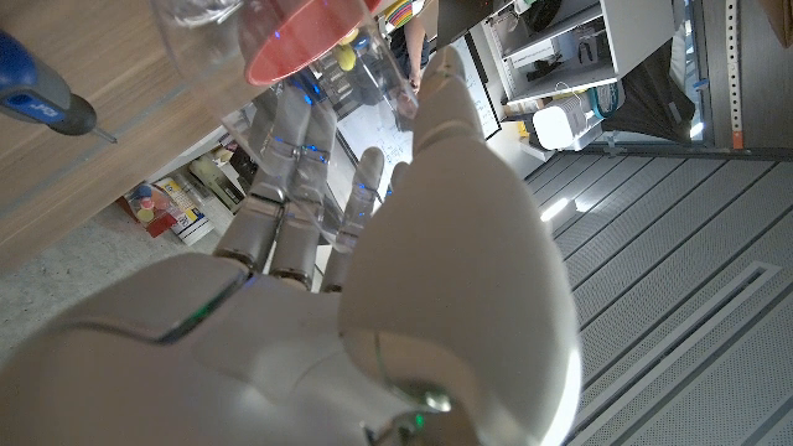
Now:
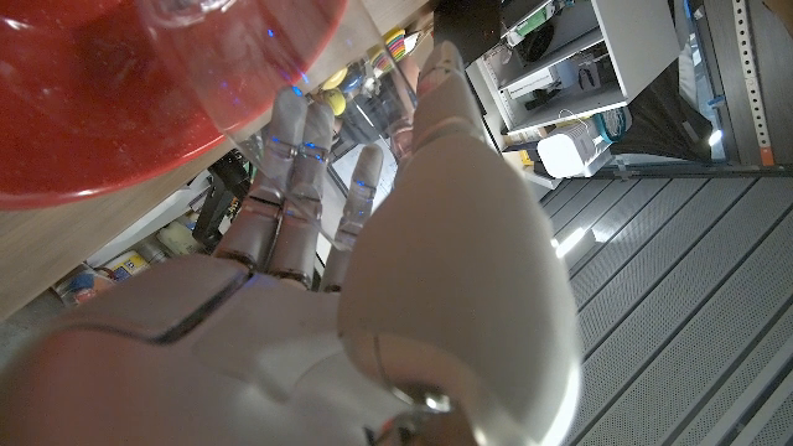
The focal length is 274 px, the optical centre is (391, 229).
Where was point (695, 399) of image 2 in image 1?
[634, 337]
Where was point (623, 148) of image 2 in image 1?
[614, 125]
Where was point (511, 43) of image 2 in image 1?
[517, 11]
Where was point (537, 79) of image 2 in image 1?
[539, 50]
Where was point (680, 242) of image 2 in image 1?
[650, 213]
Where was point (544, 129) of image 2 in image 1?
[541, 101]
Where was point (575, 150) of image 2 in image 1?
[567, 123]
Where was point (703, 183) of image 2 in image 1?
[680, 163]
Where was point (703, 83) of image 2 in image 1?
[691, 65]
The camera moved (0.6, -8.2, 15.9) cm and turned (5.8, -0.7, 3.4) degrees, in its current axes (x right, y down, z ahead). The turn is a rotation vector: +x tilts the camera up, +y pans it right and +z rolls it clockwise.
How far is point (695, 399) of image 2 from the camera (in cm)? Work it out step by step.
Match in image 1: (634, 337)
Lens distortion: small, but non-square pixels can throw off triangulation
Estimated depth ≈ 107.0 cm
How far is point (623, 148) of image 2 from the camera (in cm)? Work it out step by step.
Match in image 1: (614, 125)
Lens distortion: small, but non-square pixels can throw off triangulation
Estimated depth ≈ 206.9 cm
